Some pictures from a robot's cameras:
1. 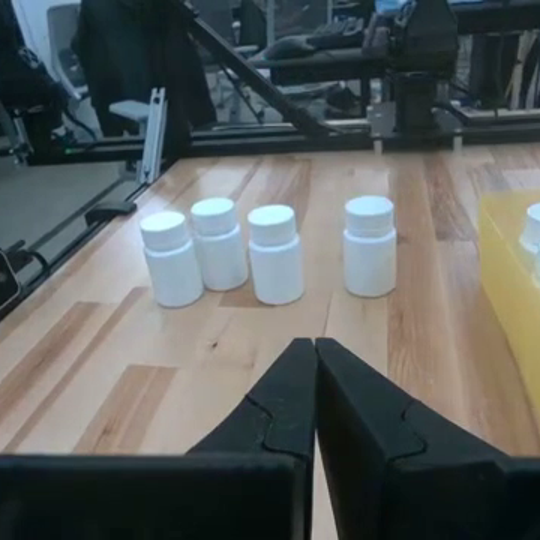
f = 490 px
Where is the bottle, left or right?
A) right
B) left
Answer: A
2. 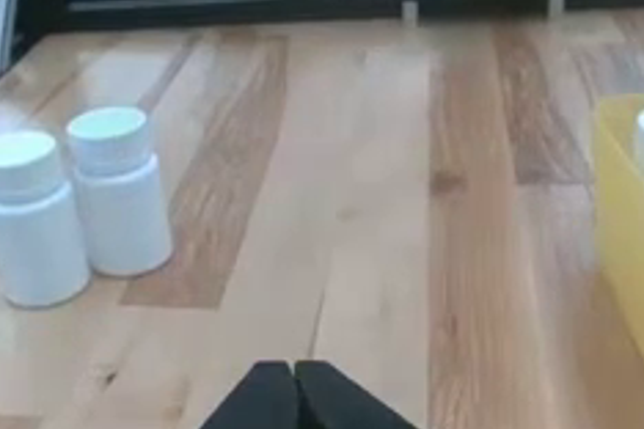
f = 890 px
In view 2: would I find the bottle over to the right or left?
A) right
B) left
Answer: B
